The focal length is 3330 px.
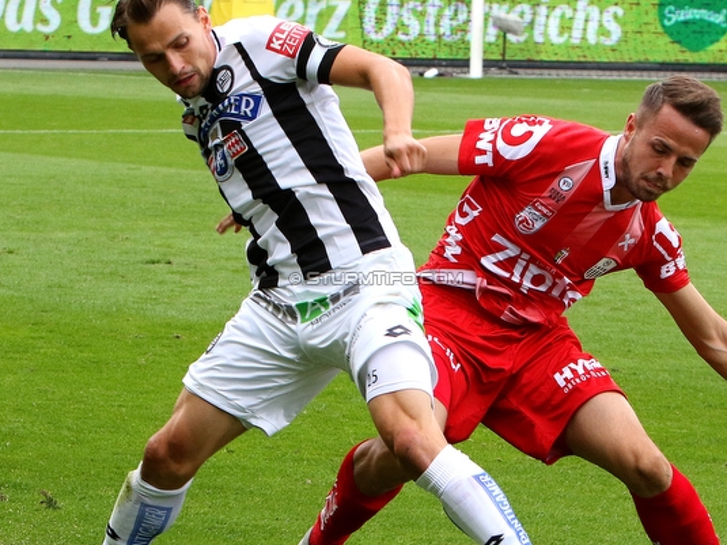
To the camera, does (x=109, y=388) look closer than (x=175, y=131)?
Yes

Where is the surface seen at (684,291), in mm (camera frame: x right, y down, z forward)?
(889, 53, 9223)

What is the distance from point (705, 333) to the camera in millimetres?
9207

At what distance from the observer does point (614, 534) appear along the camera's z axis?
10.6 meters

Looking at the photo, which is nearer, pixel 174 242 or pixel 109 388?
pixel 109 388

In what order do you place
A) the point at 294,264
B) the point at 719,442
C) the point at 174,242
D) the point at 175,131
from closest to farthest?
the point at 294,264, the point at 719,442, the point at 174,242, the point at 175,131

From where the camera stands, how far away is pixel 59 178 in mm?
28294

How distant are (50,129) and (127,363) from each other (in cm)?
2081

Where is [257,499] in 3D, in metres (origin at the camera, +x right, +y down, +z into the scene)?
(-0.36, 0.78, 11.37)

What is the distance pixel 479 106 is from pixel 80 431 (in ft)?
100

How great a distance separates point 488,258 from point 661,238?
1.87 feet

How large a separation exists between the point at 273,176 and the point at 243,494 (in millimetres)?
3170

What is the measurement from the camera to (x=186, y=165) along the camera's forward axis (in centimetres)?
3060

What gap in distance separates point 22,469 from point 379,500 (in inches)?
121

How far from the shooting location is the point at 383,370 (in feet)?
26.1

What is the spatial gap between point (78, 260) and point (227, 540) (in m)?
10.5

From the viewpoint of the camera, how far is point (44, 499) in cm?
1106

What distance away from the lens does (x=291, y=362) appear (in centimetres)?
845

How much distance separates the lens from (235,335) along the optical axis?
8478mm

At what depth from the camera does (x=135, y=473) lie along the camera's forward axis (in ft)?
28.1

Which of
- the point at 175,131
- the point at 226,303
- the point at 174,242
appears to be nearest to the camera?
the point at 226,303

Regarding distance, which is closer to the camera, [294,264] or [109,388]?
[294,264]

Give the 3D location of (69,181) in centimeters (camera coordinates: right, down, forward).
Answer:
(-247, -77, 2801)
